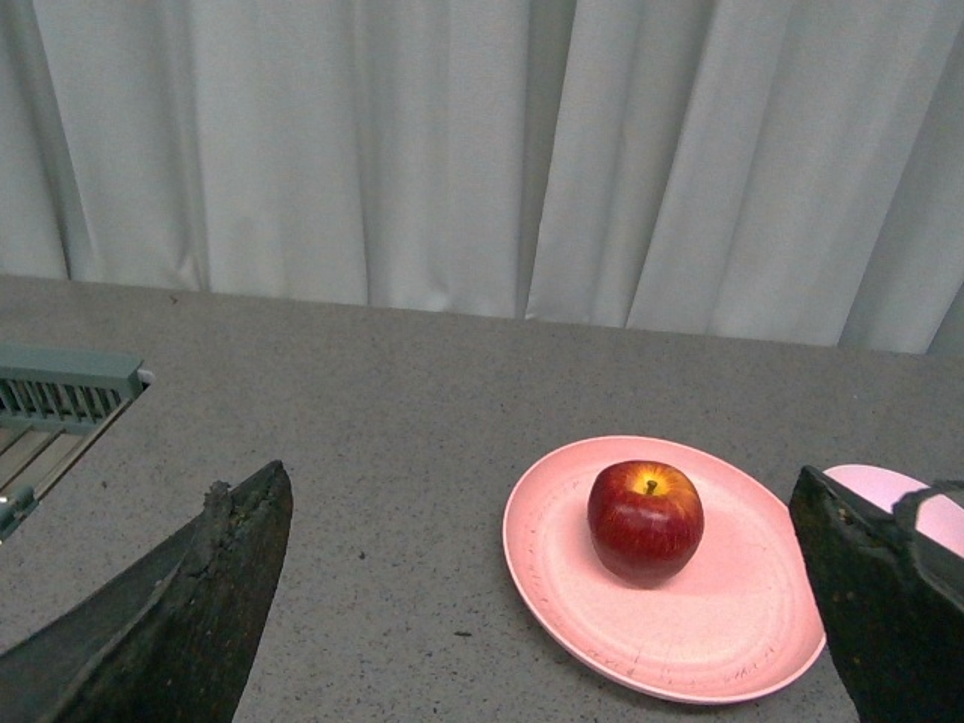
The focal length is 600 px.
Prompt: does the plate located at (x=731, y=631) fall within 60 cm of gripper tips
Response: yes

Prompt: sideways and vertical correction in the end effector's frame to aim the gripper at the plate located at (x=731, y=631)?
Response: right by 15.6 cm, down by 28.2 cm

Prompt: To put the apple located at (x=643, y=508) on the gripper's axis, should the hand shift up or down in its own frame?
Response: down

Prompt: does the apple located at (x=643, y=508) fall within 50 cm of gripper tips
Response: yes

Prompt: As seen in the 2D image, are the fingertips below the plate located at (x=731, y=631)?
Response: no

